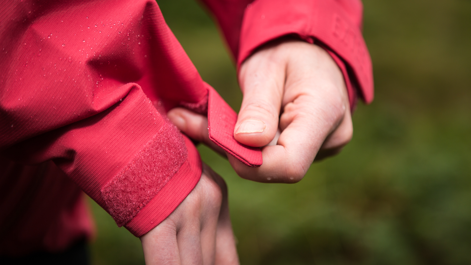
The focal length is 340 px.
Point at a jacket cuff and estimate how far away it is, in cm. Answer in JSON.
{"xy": [168, 194], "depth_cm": 24.3}
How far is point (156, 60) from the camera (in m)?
0.273
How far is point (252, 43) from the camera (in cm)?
34.9
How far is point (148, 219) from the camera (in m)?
0.238
